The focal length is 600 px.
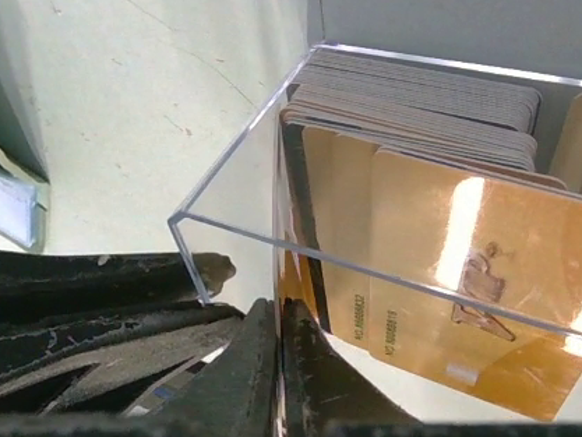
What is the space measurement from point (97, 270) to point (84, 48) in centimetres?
9.6

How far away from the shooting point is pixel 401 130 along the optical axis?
0.123 meters

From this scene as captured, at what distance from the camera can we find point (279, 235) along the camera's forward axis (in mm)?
144

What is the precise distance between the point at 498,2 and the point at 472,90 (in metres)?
0.018

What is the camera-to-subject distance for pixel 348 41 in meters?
0.147

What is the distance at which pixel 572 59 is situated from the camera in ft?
0.410

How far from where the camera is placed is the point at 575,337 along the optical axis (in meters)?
0.131

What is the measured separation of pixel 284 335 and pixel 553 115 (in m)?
0.076

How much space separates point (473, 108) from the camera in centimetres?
12.6

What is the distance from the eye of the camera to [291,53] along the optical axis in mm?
158

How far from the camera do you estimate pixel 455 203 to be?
0.119 m

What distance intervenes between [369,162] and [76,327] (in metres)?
0.068

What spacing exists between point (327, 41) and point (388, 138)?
41 mm

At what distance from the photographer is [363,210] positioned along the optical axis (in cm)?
13.0

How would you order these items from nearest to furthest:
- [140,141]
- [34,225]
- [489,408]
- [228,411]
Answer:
[228,411], [140,141], [489,408], [34,225]

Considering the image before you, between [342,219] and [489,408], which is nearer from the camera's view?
[342,219]

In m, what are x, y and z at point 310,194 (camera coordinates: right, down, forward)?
(0.004, -0.005, 0.134)

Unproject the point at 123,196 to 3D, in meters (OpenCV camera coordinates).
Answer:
(-0.071, -0.009, 0.254)

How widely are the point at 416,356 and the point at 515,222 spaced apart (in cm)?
6.0

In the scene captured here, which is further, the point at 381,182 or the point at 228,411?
the point at 381,182

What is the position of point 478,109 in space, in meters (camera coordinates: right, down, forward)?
(0.039, -0.022, 0.126)

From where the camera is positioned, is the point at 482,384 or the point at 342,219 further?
the point at 482,384

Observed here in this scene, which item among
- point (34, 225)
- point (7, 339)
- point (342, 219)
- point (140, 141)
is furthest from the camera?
point (34, 225)
